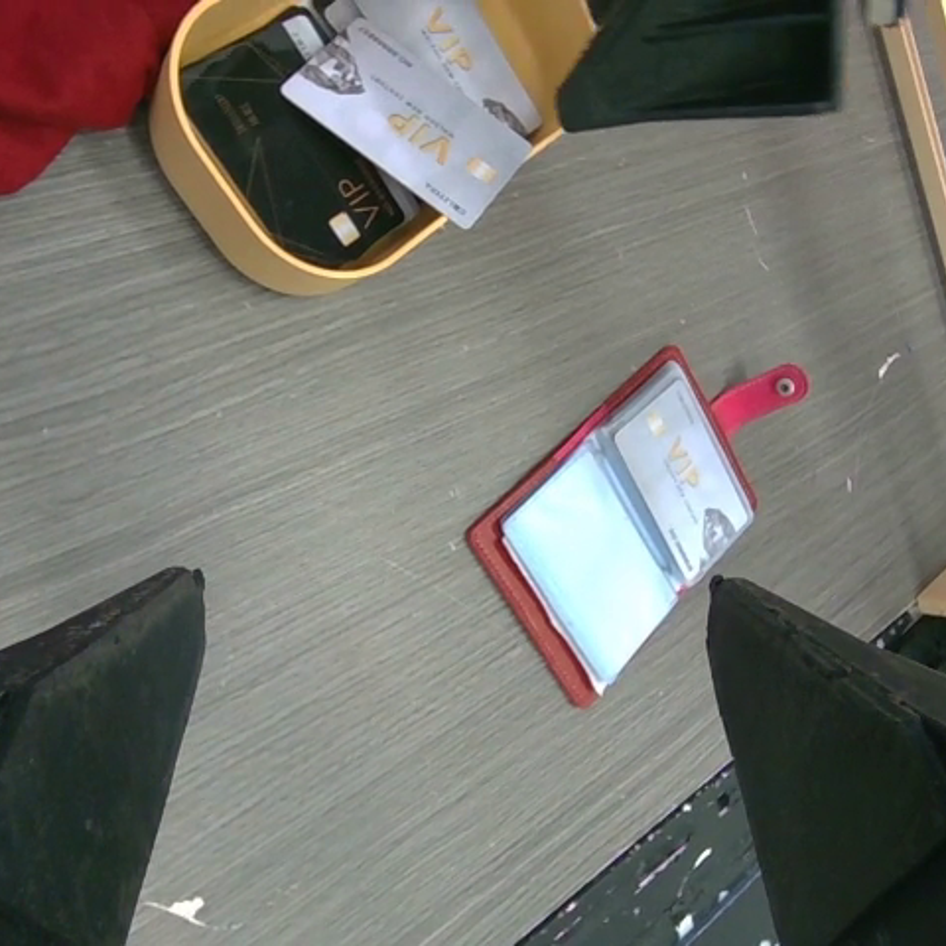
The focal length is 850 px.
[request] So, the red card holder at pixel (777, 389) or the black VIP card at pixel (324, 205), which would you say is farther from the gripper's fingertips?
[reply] the red card holder
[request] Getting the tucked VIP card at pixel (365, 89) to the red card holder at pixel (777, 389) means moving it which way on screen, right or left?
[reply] right
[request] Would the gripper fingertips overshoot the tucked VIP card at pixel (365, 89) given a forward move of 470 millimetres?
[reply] yes
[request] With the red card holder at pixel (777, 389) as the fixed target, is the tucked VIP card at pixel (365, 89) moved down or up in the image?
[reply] down
